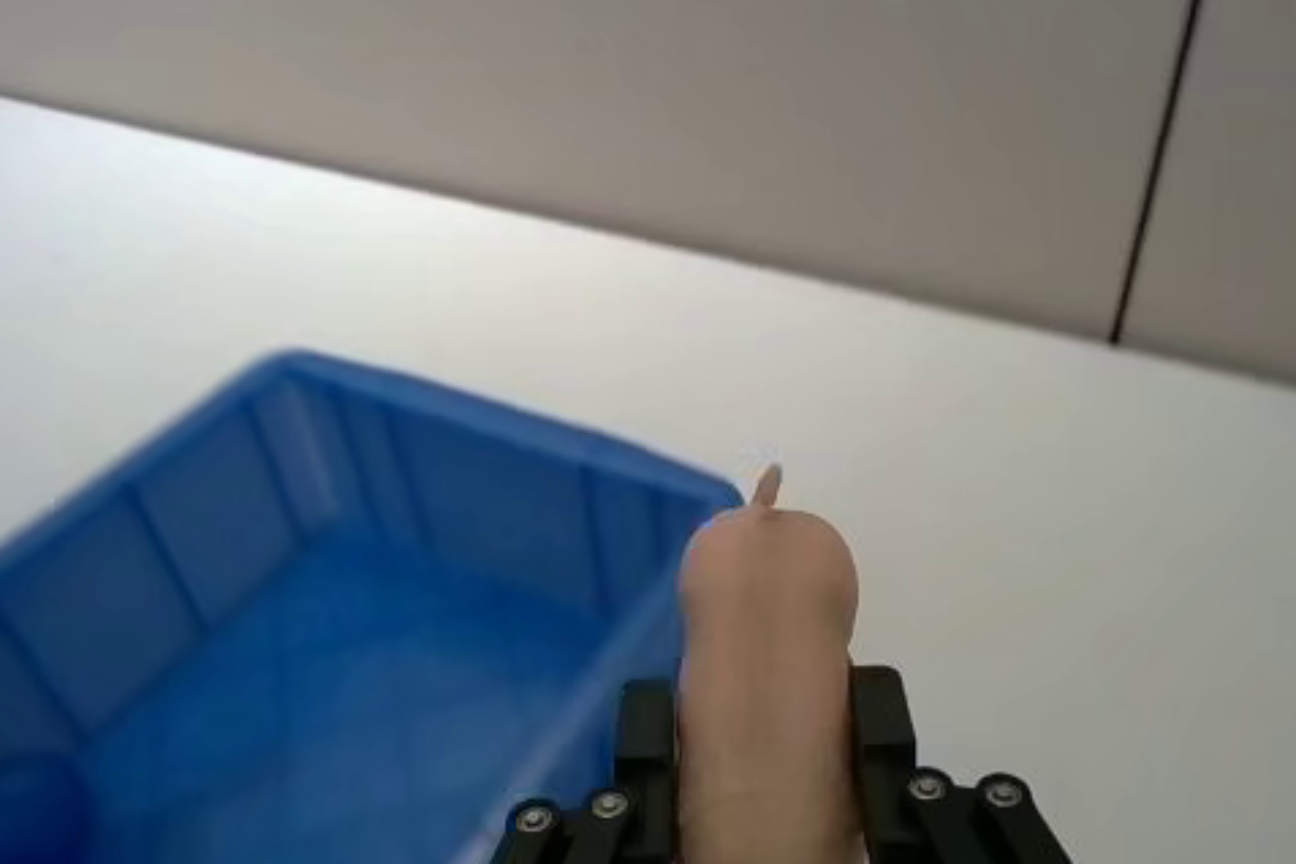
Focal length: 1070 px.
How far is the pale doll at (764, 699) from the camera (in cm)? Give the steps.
True span: about 2.6 cm
Opposite edges: (681, 702), (849, 697)
Span in pixels = sqrt((849 - 681)^2 + (702 - 697)^2) = 168 px
Depth = focal length * true span / span in pixels = 1070 * 2.6 / 168 = 16.6 cm
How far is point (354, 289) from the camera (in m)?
0.528
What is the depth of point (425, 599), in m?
0.362
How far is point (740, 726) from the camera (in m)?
0.160
